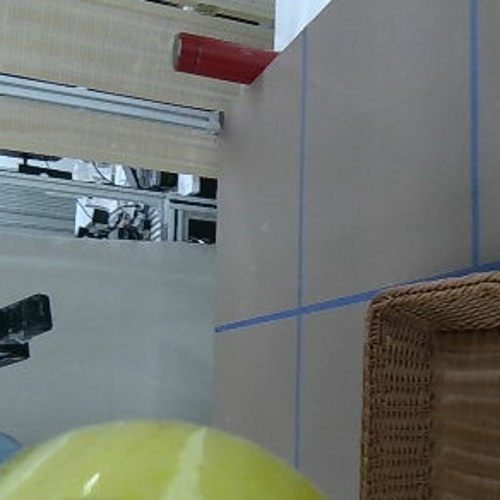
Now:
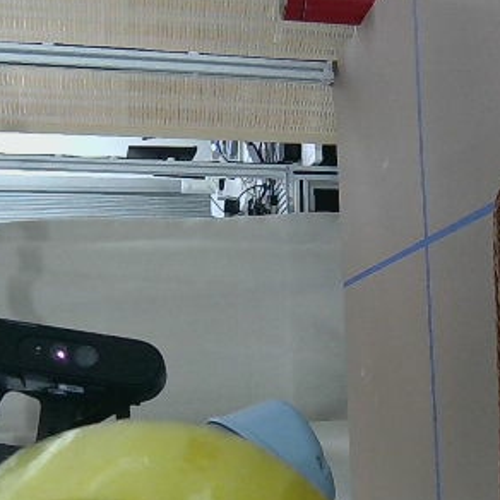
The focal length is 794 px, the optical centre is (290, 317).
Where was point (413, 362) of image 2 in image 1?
[278, 420]
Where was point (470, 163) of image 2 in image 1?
[345, 250]
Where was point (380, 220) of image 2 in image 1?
[256, 277]
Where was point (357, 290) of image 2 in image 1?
[227, 337]
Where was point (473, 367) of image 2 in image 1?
[335, 438]
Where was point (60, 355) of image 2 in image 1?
moved
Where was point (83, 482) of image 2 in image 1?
on the gripper
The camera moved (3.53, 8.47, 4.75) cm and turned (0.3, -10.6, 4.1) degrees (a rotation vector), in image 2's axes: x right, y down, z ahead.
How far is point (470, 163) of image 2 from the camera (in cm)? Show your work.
In image 1: (345, 250)
Lens distortion: small
Corrected for the turn = (345, 250) rotated by (-0.3, 10.6, -4.1) degrees = (491, 243)
Shift in y = 243 - 163 = 80 px
Pixels from centre = 243 - 317 = -74 px
Depth = (focal length * move down - pixels from centre * move ahead) / shift = (794 * 8.47 - (-74) * 4.75) / 80 = (6725.18 - (-351.5)) / 80 = 7076.68 / 80 = 88.5 cm
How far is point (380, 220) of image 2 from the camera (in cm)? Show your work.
In image 1: (256, 277)
Lens distortion: small
Corrected for the turn = (256, 277) rotated by (-0.3, 10.6, -4.1) degrees = (401, 278)
Shift in y = 278 - 220 = 58 px
Pixels from centre = 278 - 317 = -39 px
Depth = (focal length * move down - pixels from centre * move ahead) / shift = (794 * 8.47 - (-39) * 4.75) / 58 = (6725.18 - (-185.25)) / 58 = 6910.43 / 58 = 119.1 cm
